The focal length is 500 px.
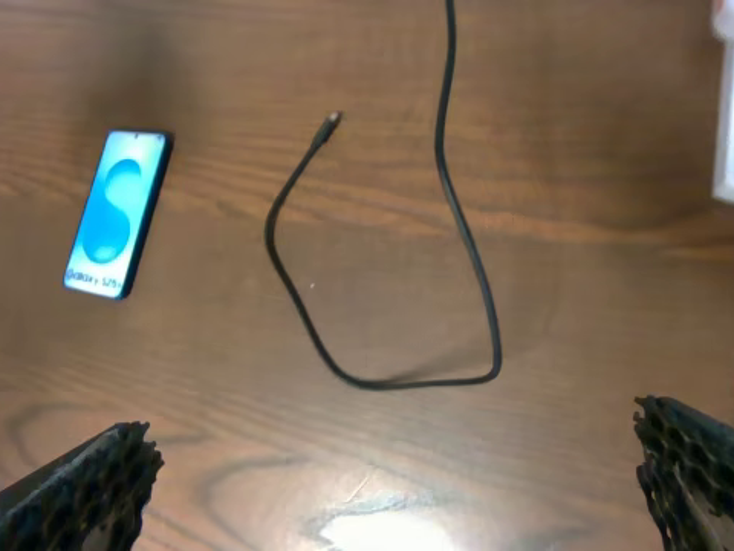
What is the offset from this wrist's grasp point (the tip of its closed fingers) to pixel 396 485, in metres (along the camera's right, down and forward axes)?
(0.019, 0.111, 0.248)

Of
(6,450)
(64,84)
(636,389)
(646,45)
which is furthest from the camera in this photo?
(64,84)

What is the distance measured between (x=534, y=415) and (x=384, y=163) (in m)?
0.217

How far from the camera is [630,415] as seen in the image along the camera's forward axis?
1.008ft

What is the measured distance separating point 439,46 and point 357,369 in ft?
0.868

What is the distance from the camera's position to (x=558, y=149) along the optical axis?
1.159 ft

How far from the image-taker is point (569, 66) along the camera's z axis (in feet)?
1.190

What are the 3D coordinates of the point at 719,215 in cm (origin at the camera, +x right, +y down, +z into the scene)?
(22.8, -3.9, 31.3)

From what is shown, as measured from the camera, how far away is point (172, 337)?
0.422 metres

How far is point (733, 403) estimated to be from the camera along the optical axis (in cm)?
29.1

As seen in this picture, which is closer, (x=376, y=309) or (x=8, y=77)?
(x=376, y=309)

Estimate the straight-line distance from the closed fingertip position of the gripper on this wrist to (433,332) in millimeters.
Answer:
265

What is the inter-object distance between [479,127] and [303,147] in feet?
0.478

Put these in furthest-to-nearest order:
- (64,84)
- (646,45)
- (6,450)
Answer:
(64,84)
(6,450)
(646,45)

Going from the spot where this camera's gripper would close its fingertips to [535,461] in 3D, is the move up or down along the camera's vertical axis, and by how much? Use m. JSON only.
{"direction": "down", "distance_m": 0.086}

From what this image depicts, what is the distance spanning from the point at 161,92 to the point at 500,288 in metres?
0.371

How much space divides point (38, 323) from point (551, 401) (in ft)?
1.494

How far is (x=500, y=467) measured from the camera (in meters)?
0.325

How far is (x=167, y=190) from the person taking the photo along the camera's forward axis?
0.454 meters

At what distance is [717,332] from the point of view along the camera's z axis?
11.85 inches

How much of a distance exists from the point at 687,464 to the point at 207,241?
0.405m

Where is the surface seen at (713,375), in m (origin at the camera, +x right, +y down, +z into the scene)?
(0.213, 0.062, 0.298)

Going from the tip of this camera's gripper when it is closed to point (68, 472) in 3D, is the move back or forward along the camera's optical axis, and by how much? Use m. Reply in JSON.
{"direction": "back", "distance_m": 0.018}

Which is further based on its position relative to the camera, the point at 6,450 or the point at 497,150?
the point at 6,450

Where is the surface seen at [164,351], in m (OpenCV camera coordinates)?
(-0.171, 0.064, 0.422)

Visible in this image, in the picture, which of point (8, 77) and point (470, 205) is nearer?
point (470, 205)

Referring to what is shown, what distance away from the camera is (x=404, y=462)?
0.344 metres
